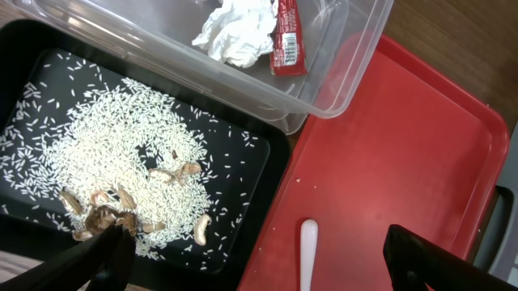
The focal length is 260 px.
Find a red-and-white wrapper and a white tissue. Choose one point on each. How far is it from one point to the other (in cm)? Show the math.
Red-and-white wrapper: pixel (288, 53), depth ≈ 27.9 cm
White tissue: pixel (235, 37), depth ≈ 26.0 cm
Gap across the image ≈ 5.6 cm
Depth gap = 27.9 - 26.0 = 1.9 cm
Total distance = √(gap across the image² + depth gap²) = √(5.6² + 1.9²) = 5.9 cm
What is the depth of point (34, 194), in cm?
24.7
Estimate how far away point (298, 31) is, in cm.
28.1
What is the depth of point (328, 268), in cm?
32.7
